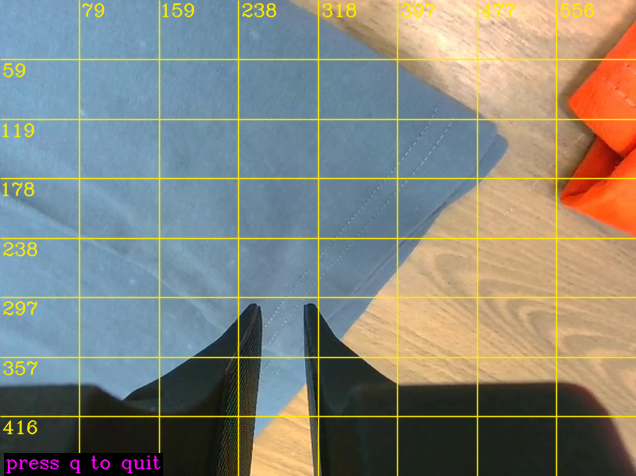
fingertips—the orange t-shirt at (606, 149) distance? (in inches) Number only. 4.9
